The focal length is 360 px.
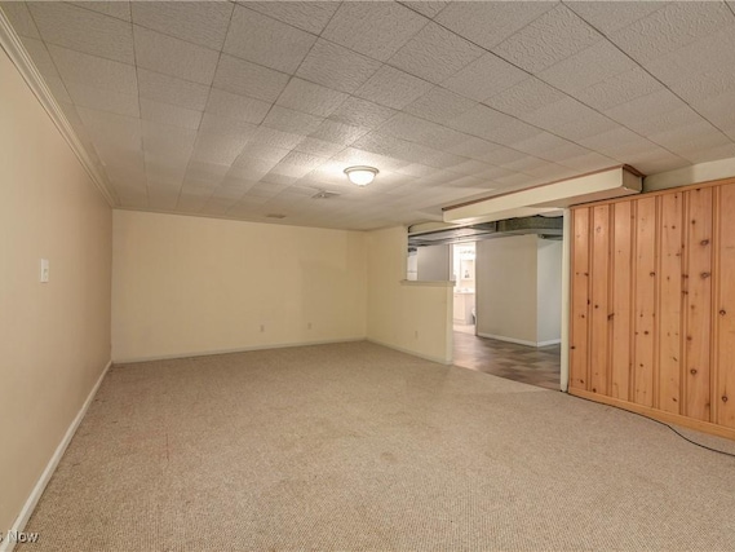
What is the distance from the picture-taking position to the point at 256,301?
6.41 meters

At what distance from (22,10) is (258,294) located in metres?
5.23

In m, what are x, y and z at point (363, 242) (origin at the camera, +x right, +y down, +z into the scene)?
(-0.06, -0.69, 7.51)

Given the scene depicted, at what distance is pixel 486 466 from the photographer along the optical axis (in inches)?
94.7

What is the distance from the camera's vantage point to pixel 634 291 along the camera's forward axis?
3.38 m

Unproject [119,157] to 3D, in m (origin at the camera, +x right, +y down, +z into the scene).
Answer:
(-2.04, -0.98, 3.08)

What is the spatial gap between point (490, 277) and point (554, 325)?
1614mm

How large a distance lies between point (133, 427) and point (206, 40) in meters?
2.97

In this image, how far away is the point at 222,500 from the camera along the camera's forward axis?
2.06 meters

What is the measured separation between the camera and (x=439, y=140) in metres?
2.56

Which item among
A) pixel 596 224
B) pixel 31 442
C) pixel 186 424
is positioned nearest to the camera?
pixel 31 442

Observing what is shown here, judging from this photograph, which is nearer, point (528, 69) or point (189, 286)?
point (528, 69)

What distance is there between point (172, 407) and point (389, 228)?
178 inches

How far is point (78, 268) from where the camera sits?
121 inches

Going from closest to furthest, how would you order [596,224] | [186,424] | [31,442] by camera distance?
1. [31,442]
2. [186,424]
3. [596,224]

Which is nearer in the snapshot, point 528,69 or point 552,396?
point 528,69

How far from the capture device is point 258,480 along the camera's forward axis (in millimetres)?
2268

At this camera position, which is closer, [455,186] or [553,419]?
[553,419]

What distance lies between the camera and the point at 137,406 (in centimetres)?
356

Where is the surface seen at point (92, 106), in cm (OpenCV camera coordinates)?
(-160, -99, 219)

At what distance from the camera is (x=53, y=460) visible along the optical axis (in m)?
2.37

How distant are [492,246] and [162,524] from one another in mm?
7403

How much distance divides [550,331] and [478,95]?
20.5 ft
